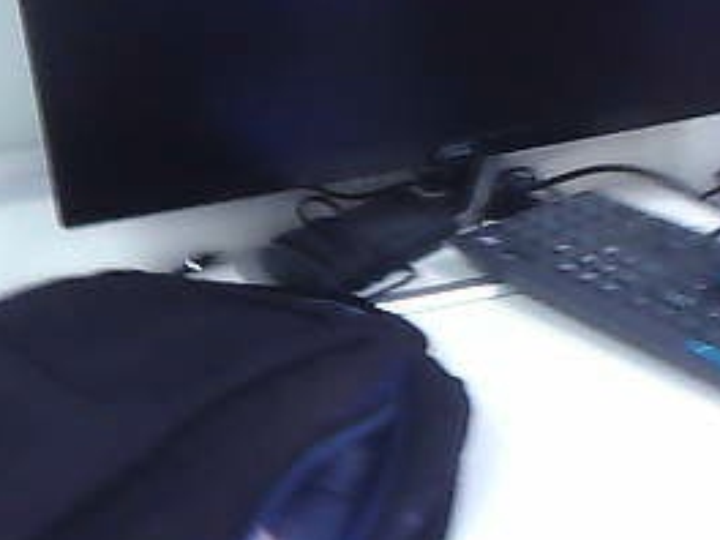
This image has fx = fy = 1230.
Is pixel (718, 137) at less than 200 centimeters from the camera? yep
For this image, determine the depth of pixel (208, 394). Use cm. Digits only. 54.2
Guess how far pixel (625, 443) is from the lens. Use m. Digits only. 0.668
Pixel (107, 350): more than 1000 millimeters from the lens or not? nope
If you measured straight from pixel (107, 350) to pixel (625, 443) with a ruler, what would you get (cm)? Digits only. 27.9
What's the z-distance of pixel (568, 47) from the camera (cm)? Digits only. 83.4
